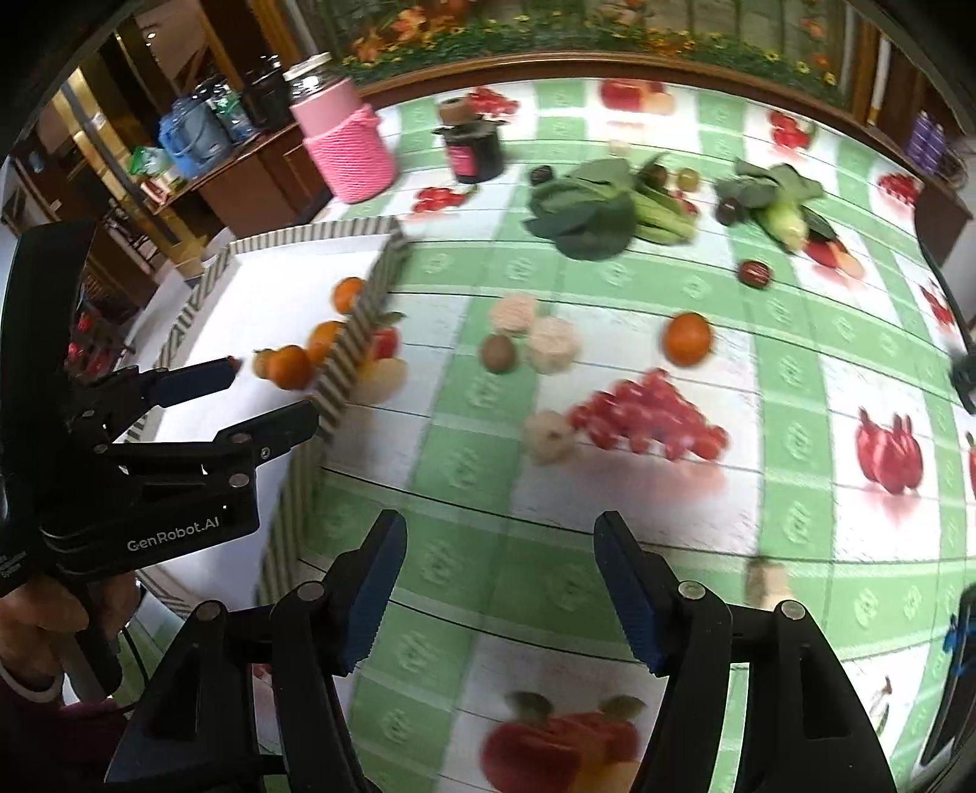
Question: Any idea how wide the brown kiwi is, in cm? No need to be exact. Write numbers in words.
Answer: two centimetres

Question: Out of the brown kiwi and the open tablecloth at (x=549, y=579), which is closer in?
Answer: the open tablecloth

